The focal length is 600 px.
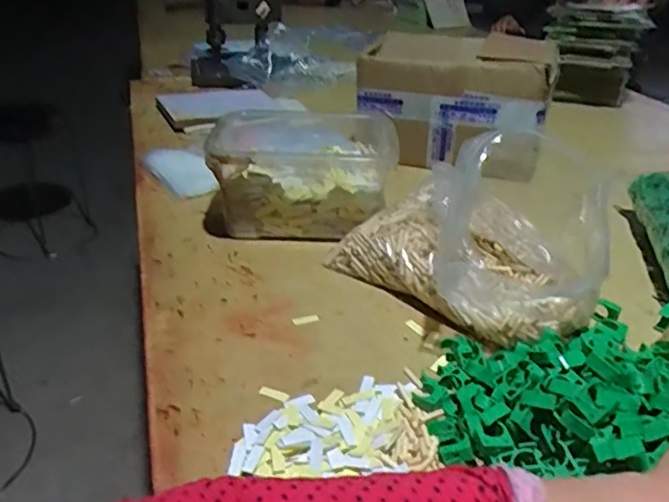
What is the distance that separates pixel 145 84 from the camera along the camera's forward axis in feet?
4.28

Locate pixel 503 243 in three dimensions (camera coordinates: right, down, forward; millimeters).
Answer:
(196, -9, 695)

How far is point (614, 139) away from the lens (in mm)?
1367

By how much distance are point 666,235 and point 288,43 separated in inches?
39.13

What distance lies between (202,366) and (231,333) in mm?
55

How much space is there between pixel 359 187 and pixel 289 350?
9.99 inches

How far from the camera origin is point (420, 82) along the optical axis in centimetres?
91.7

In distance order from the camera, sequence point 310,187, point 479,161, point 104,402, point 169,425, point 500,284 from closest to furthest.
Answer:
point 169,425 < point 479,161 < point 500,284 < point 310,187 < point 104,402

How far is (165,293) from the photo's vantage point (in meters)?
0.67

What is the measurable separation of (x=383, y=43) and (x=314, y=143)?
24.7cm

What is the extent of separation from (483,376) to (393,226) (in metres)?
0.21

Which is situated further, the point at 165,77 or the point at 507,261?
the point at 165,77

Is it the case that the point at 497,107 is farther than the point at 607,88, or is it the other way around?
the point at 607,88

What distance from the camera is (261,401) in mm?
526

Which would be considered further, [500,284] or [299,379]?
[500,284]

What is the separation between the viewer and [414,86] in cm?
92.2

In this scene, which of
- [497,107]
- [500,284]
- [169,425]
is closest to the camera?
[169,425]

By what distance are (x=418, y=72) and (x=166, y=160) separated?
0.41 metres

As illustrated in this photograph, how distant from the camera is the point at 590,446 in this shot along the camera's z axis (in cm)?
43.3

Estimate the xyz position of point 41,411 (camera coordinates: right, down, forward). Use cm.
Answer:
(-68.3, 37.4, 139.9)

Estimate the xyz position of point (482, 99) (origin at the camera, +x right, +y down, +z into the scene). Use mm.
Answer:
(223, -227, 905)

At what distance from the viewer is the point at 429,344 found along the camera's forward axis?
606 mm

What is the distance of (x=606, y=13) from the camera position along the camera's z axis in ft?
4.17
